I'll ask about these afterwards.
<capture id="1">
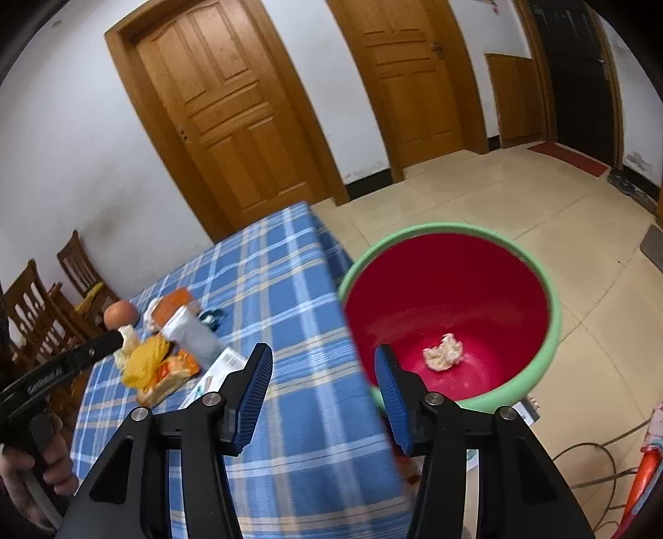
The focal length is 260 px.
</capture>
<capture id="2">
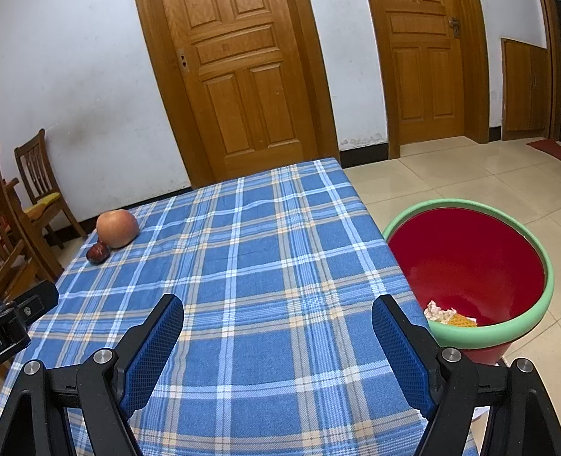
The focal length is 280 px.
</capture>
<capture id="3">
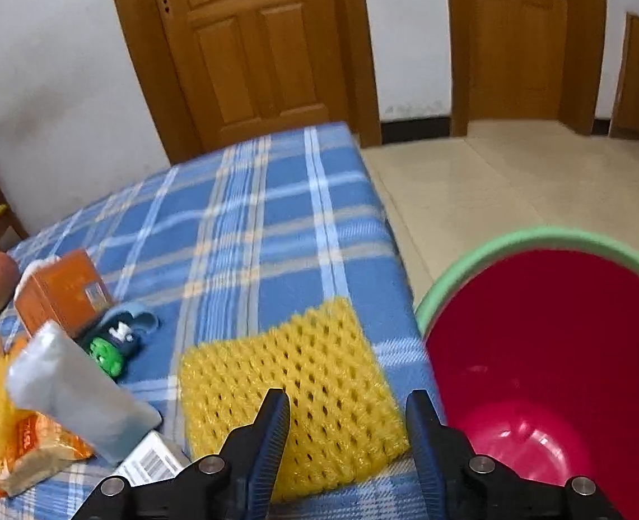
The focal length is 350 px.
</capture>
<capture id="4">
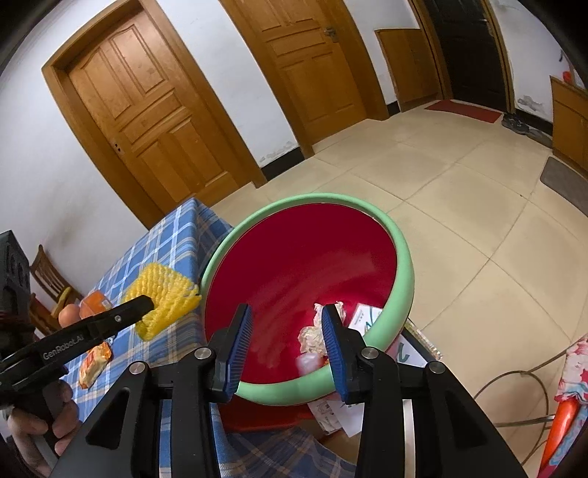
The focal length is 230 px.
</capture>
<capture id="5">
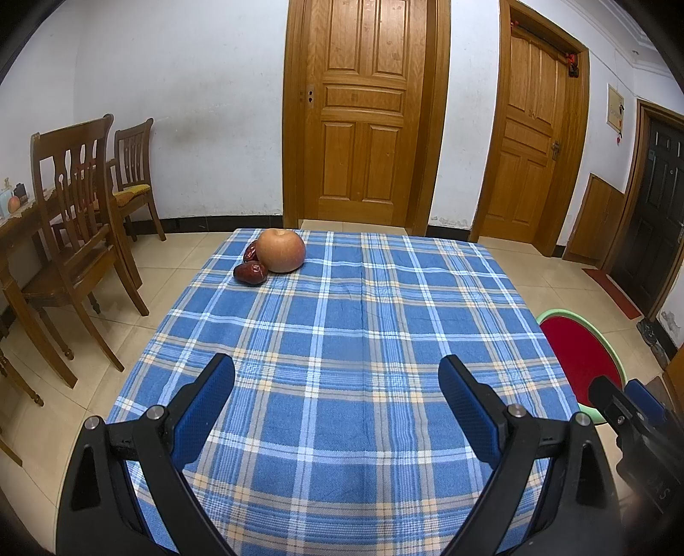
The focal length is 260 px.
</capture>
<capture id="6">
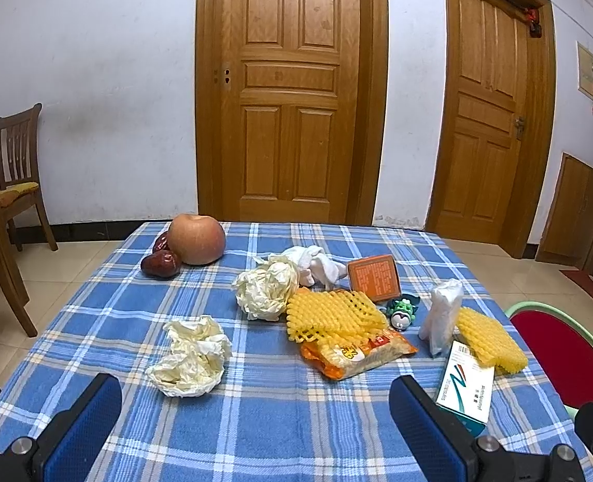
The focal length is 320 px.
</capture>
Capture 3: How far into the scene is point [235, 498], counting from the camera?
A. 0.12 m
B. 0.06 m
B

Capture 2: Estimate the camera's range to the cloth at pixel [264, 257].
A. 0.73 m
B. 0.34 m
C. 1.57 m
B

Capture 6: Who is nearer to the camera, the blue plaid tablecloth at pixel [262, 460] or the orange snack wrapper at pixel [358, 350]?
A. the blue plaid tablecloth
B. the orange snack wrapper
A

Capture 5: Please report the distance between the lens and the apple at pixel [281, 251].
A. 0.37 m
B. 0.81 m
A

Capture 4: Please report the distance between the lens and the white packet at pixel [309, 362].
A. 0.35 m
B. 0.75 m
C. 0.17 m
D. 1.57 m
A

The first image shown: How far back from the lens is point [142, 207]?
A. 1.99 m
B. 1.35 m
B

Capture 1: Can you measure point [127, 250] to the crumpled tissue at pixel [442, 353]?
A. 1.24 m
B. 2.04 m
B

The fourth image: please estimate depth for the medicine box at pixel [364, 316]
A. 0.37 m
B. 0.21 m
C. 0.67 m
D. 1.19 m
A

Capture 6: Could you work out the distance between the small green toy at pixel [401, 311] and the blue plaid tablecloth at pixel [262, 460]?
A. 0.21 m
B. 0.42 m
A

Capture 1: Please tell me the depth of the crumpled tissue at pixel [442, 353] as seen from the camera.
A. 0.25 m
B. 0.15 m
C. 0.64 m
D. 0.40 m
D

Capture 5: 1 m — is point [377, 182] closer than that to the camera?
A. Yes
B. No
B

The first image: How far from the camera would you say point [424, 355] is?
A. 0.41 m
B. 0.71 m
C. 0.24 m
A

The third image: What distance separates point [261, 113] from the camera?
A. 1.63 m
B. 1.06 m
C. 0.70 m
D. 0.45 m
A

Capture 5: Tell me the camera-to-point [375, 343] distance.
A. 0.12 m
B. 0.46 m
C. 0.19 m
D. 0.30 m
D

